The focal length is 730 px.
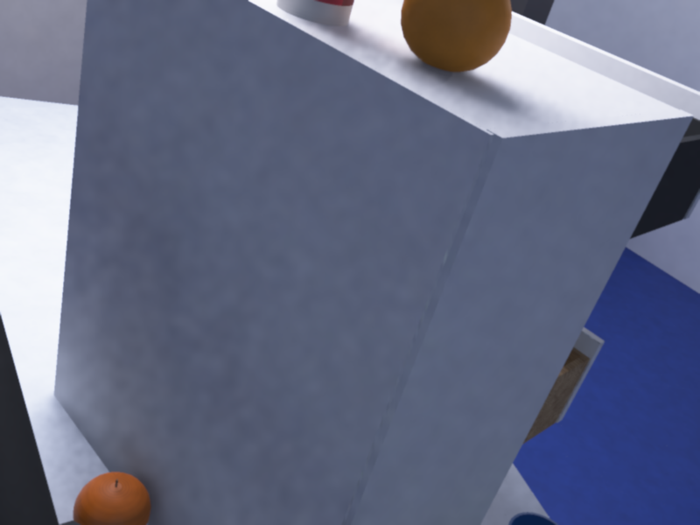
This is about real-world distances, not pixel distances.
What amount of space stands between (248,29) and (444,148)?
20.1 centimetres

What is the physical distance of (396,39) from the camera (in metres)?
0.561

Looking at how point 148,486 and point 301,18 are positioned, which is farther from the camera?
point 148,486

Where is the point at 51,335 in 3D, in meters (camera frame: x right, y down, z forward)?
(-0.428, 0.105, 1.051)

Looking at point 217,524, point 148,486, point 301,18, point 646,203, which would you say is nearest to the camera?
point 301,18

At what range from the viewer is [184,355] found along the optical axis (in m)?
0.702

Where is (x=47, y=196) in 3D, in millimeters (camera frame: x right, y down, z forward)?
(-565, -123, 1371)

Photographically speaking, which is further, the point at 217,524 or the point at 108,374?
the point at 108,374

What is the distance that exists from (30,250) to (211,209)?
71.5 centimetres

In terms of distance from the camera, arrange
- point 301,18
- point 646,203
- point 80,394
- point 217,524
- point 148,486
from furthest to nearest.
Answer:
point 80,394 > point 148,486 > point 217,524 > point 646,203 > point 301,18

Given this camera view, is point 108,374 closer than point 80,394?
Yes

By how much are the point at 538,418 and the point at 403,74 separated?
0.525m

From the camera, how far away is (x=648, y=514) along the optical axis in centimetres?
211.4

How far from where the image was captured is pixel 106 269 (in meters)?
0.785

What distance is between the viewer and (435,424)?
1.918 ft

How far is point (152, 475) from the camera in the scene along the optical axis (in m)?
0.797

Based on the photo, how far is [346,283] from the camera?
0.524 m

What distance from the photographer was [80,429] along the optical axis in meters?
0.913

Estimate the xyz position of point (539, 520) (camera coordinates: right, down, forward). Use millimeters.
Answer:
(226, 308, 876)

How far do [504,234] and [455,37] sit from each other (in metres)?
0.132

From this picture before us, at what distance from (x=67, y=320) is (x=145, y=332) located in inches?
7.33

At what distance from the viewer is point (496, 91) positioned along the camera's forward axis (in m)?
0.505

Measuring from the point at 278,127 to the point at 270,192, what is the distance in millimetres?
52
